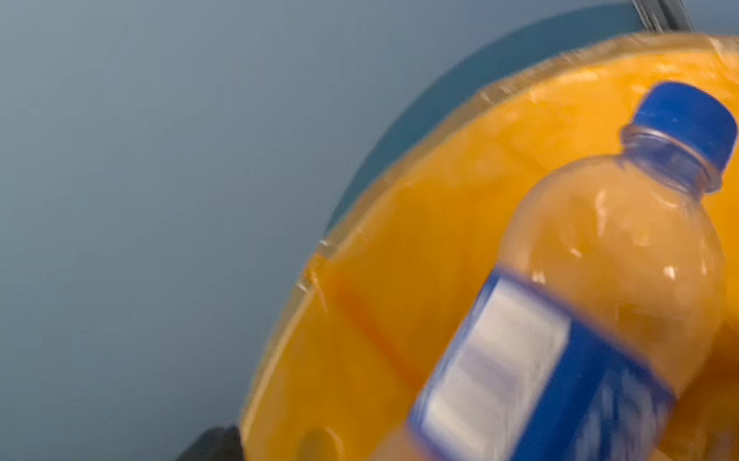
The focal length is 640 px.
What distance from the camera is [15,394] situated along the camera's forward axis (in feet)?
2.028

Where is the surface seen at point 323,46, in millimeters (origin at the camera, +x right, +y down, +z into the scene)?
(-34, -139, 508)

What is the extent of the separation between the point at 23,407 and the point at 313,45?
371 mm

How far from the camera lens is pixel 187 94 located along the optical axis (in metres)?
0.510

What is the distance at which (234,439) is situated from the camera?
0.356ft

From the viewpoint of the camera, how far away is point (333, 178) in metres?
0.567

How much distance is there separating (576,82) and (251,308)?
411 mm

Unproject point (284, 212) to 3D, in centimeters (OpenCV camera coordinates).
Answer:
(-6.7, -2.0, 57.4)

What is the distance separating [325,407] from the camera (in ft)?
0.955

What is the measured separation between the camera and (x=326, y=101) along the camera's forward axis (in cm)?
53.1

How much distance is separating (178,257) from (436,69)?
0.257m

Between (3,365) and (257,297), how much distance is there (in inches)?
7.64

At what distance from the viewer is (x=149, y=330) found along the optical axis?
609mm

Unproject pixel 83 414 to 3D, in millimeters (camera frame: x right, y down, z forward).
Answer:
(-233, 137, 641)

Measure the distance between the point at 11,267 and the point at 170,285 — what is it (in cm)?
11.0

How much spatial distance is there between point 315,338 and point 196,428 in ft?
1.362

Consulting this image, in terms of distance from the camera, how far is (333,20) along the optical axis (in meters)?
0.499

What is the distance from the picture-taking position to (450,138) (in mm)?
297
